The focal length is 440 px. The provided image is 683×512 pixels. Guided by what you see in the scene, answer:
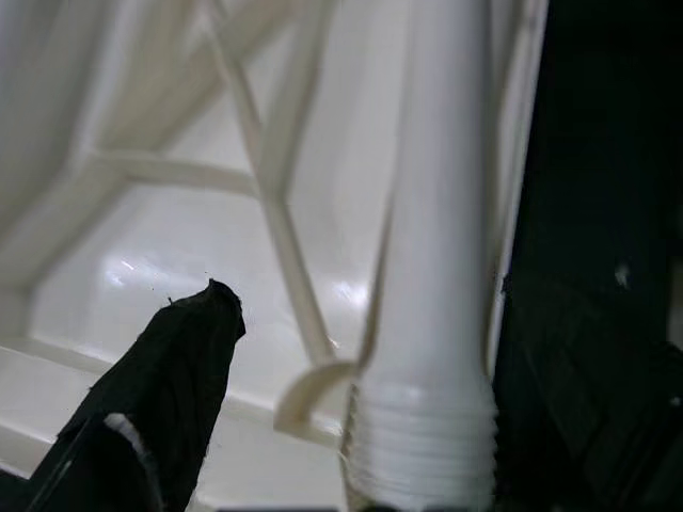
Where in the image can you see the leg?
(438, 268)

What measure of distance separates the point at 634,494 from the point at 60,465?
79 mm

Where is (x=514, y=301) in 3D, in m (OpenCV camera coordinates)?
(0.040, 0.010, 0.100)

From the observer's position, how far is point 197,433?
0.08m

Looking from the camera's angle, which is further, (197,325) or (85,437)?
(197,325)

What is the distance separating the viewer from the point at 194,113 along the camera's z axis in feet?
0.71

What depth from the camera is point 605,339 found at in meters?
0.07

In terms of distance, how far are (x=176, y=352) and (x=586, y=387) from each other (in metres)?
0.07

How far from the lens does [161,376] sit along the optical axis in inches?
2.59

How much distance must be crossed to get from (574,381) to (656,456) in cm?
1.7

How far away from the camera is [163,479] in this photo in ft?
0.22

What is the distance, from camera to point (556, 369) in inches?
3.25

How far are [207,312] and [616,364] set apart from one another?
0.236ft

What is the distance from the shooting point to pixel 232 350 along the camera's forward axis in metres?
0.10

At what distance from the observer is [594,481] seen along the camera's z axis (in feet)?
0.23

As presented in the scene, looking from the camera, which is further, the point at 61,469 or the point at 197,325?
the point at 197,325

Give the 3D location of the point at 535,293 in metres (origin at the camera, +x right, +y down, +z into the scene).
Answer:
(0.041, 0.008, 0.092)
